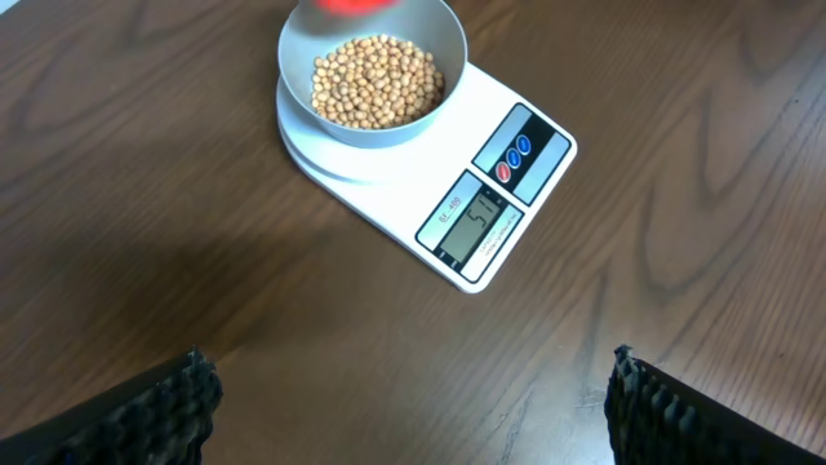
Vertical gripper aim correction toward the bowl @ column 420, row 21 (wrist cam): up
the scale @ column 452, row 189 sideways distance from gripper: right by 1.1 inches
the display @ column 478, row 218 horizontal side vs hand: right
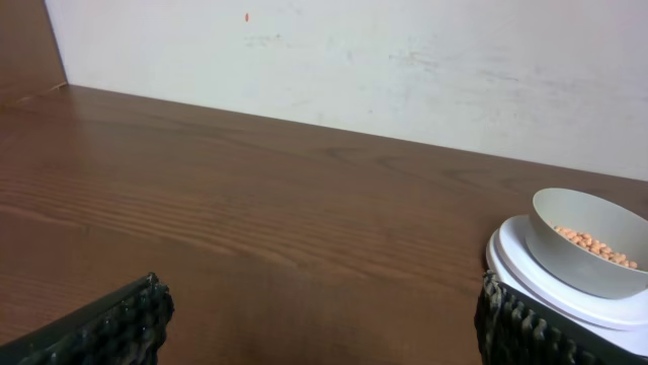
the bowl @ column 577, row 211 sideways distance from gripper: right by 10.7 inches
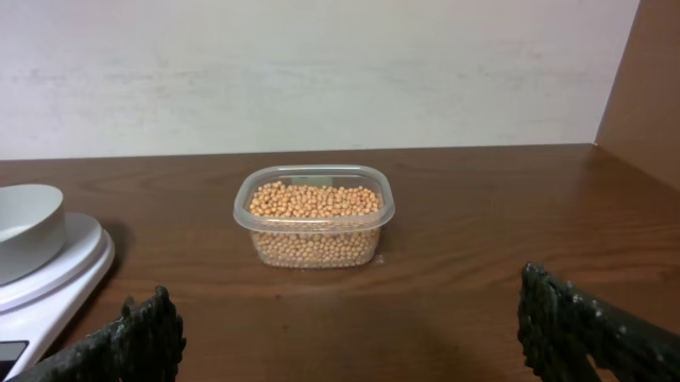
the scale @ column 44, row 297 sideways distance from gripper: left by 10.1 inches
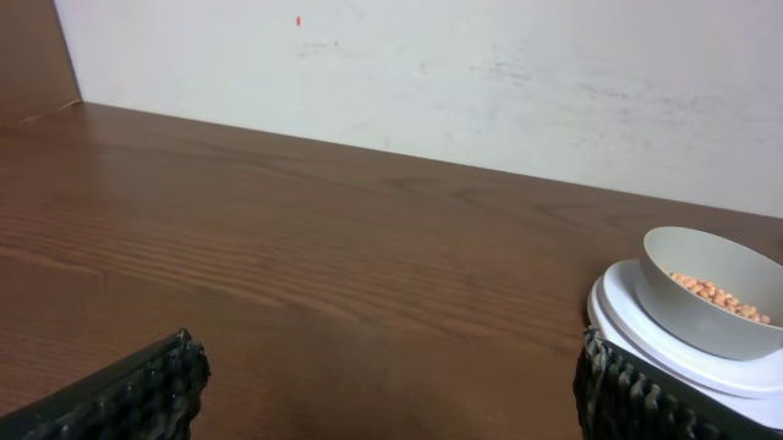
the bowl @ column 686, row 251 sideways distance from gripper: right by 10.3 inches
